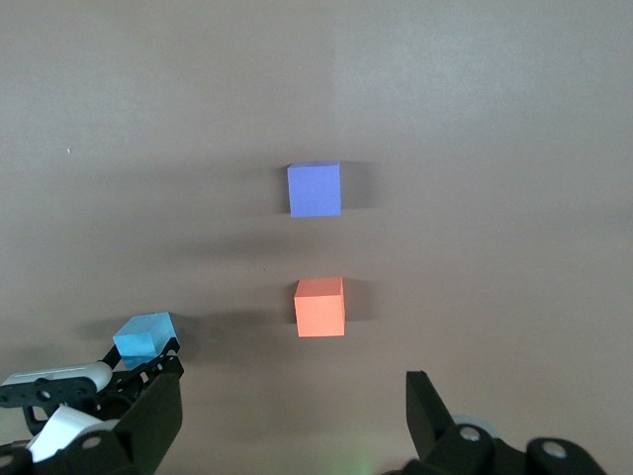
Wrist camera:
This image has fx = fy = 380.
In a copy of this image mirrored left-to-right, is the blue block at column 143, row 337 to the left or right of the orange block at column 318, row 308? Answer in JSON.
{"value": "right"}
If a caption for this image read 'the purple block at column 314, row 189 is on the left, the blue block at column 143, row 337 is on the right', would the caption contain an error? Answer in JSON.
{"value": "yes"}
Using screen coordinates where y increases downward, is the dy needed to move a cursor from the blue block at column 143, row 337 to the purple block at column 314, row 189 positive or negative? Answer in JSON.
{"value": "negative"}
